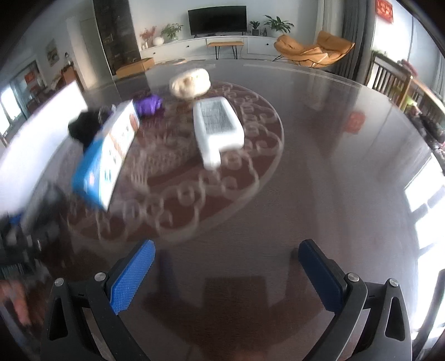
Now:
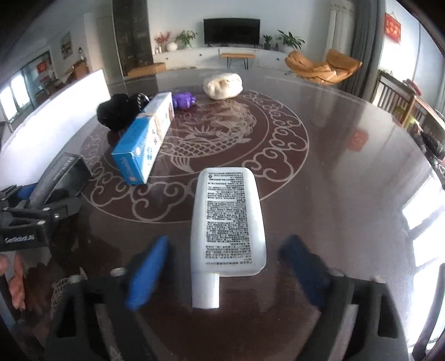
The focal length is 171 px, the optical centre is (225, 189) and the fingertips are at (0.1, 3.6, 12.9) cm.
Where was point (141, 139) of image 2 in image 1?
[94, 164]
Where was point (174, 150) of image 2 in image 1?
[135, 164]
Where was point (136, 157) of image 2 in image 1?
[89, 184]
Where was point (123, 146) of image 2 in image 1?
[79, 173]
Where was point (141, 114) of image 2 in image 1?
[99, 133]
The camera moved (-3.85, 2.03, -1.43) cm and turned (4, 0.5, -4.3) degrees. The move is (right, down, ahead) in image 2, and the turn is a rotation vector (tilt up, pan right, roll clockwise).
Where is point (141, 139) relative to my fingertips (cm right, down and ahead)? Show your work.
Match in image 1: (94, 164)
Lens distortion: too large to triangulate
Depth by eye ≈ 12.9 cm
Right of the camera ≈ -7.2 cm
Down from the camera ≈ -4.2 cm
Offset = (right, down, depth) − fingertips = (-7.2, -4.2, 12.9) − (0.1, 3.6, 12.9) = (-7.3, -7.8, 0.0) cm
Between the fingers? no
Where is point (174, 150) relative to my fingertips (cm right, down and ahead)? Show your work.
Match in image 1: (135, 164)
Lens distortion: too large to triangulate
Depth by eye ≈ 17.1 cm
Right of the camera ≈ -5.3 cm
Down from the camera ≈ -4.1 cm
Offset = (right, down, depth) − fingertips = (-5.3, -4.1, 17.1) − (0.1, 3.6, 12.9) = (-5.4, -7.7, 4.2) cm
Between the fingers? no
